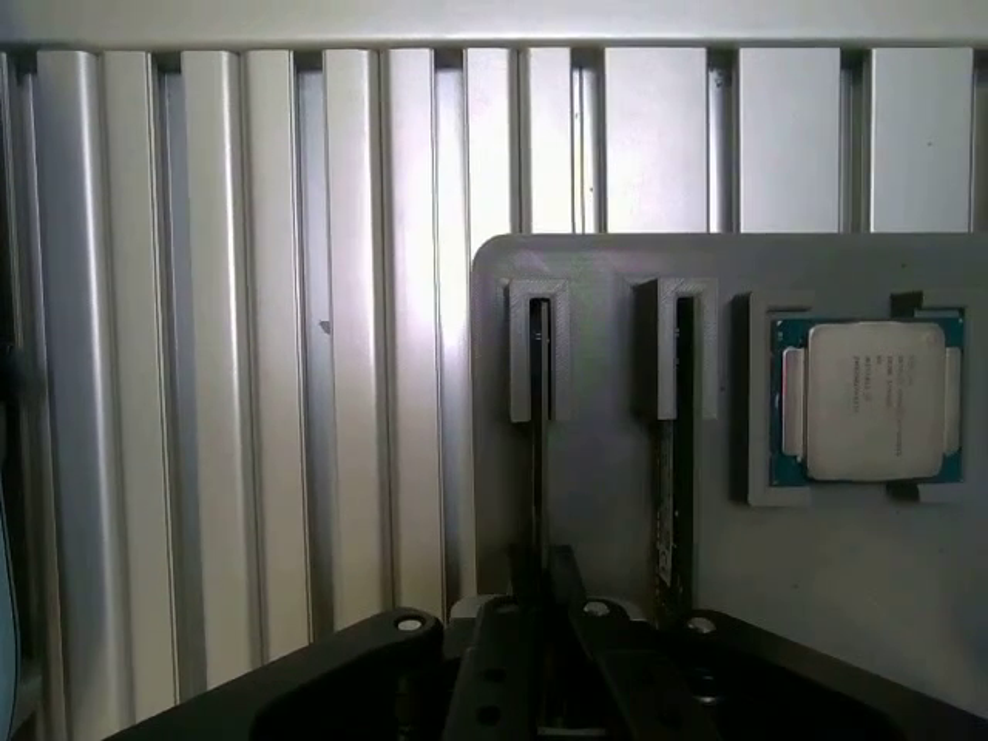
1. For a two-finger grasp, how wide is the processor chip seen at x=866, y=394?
2.0in
